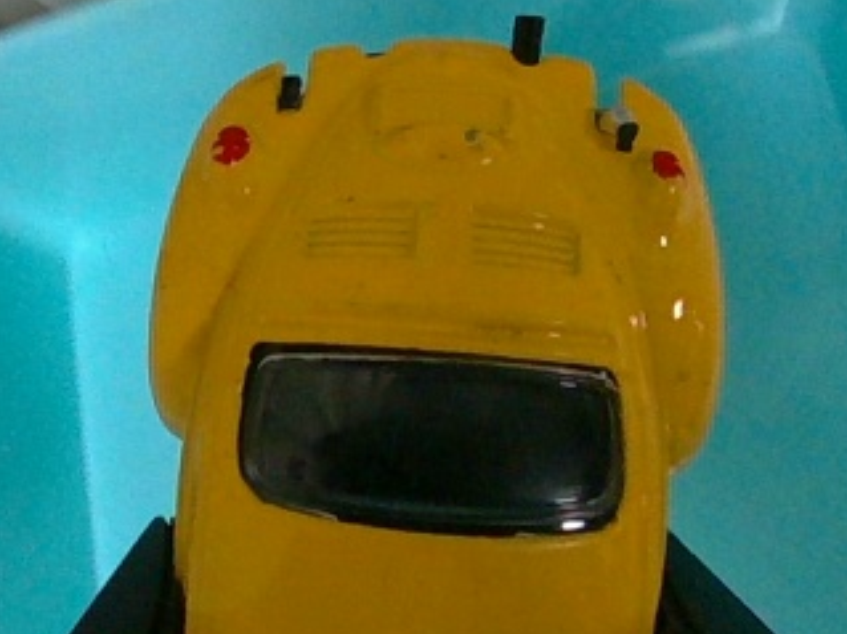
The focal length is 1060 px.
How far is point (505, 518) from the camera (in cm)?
7.3
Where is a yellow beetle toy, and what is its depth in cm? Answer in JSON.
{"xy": [426, 500], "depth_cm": 7.3}
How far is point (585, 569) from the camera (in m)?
0.074
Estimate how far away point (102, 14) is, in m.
0.212
